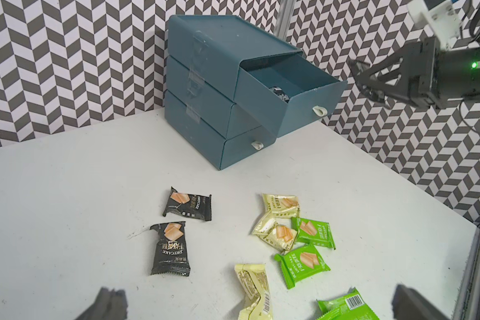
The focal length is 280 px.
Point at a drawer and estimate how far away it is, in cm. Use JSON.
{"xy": [223, 115], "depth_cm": 51.6}
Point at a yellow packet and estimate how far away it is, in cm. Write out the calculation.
Location: (281, 205)
Endpoints: (265, 205), (299, 207)
Apparent span = √((299 - 265)² + (207 - 205)²) = 34 px
Actual span ≈ 6.6 cm
Depth = focal length · actual span / apparent span = 280 · 6.6 / 34 = 54.4 cm
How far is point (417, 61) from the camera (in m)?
0.35
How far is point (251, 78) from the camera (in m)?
0.46
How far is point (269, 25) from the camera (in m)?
0.91
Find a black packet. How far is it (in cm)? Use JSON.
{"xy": [170, 260], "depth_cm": 39.4}
